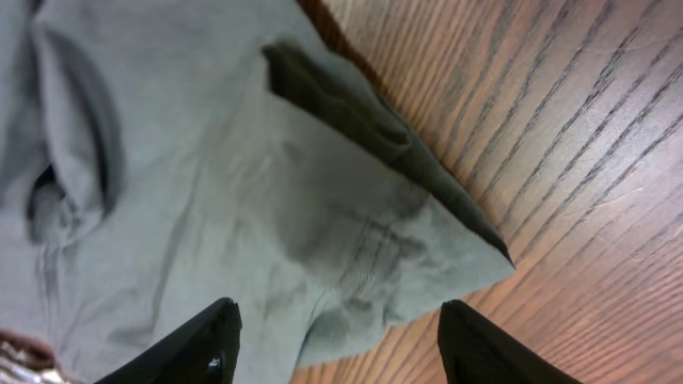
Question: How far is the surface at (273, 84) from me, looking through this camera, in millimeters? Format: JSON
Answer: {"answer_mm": 147}

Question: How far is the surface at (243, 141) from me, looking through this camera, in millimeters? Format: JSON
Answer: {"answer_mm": 167}

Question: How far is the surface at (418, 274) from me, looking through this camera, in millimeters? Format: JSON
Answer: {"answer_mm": 174}

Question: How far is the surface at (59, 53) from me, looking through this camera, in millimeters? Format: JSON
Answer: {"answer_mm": 170}

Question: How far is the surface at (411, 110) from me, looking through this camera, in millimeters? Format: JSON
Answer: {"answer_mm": 139}

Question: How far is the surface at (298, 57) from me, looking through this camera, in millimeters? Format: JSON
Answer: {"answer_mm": 139}

